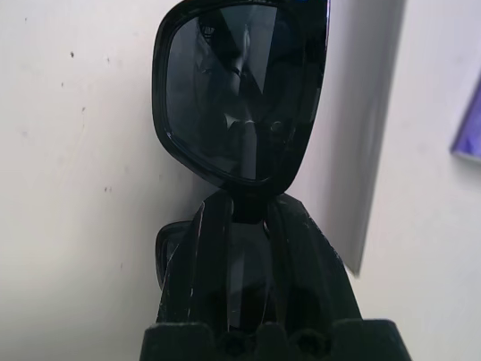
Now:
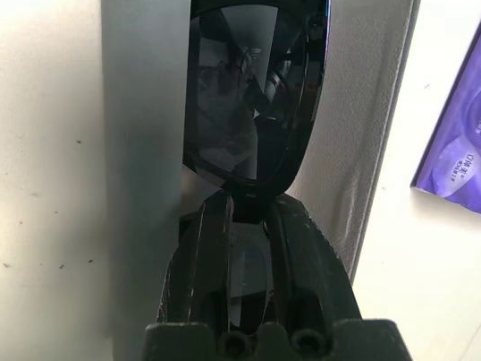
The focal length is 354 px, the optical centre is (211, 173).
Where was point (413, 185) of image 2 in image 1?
[453, 150]
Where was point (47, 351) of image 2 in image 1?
[141, 238]
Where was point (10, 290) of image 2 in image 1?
[122, 184]
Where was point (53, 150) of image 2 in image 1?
hidden
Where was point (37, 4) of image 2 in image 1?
out of view
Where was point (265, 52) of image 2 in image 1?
moved
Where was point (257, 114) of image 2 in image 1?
moved
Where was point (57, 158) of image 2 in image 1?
hidden
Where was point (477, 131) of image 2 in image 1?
out of view
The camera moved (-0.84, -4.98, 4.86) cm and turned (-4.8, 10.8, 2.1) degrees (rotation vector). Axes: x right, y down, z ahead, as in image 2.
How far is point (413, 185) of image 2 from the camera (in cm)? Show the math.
Same point in image 1: (453, 150)
Lens distortion: small
Without the rotation = (453, 150) rotated by (4.8, -10.8, -2.1) degrees = (366, 117)
Shift in y = 117 - 185 = -68 px
Pixels from centre = 117 - 173 = -56 px
Depth = (focal length * move down - pixels from centre * move ahead) / shift = (354 * (-4.98) - (-56) * 4.86) / (-68) = (-1762.92 - (-272.16)) / (-68) = -1490.76 / (-68) = 21.9 cm
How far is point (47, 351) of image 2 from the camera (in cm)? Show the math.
Same point in image 1: (141, 238)
Lens distortion: small
Without the rotation = (141, 238) rotated by (4.8, -10.8, -2.1) degrees = (71, 214)
Shift in y = 214 - 351 = -137 px
Pixels from centre = 214 - 173 = 41 px
Depth = (focal length * move down - pixels from centre * move ahead) / shift = (354 * (-4.98) - 41 * 4.86) / (-137) = (-1762.92 - 199.26) / (-137) = -1962.18 / (-137) = 14.3 cm
